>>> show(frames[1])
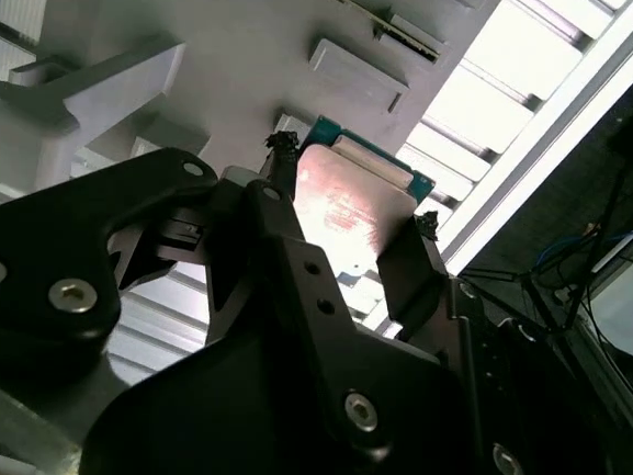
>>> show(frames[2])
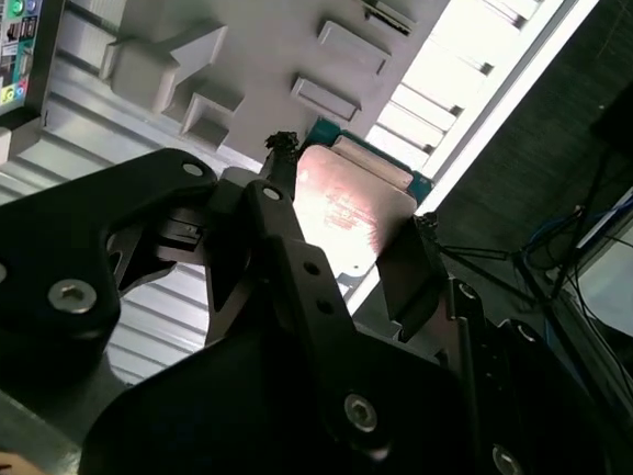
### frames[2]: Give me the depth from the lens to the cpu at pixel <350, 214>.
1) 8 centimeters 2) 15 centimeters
2)

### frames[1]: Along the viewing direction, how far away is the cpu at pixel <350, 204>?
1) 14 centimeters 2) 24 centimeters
1)

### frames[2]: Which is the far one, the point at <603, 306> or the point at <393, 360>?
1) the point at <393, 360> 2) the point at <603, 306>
2)

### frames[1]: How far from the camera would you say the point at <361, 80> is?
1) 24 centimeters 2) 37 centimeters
1)

